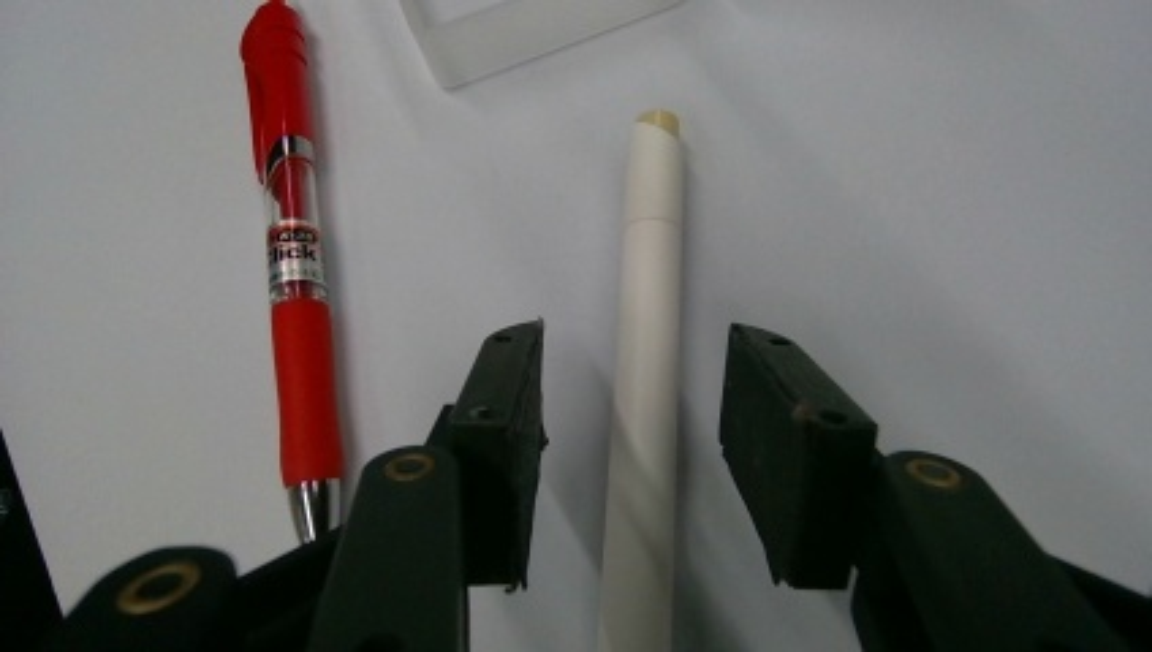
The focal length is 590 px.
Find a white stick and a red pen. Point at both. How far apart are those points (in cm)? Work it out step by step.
White stick: pixel (642, 463), depth ≈ 11.4 cm
Red pen: pixel (273, 47), depth ≈ 15.0 cm
Offset in the image plane ≈ 13.3 cm
Depth offset = 15.0 − 11.4 = 3.6 cm
Distance = √(offset in the image plane² + depth offset²) = √(13.3² + 3.6²) = 13.8 cm
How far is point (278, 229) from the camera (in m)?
0.13
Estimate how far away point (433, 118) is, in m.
0.15
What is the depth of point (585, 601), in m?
0.11
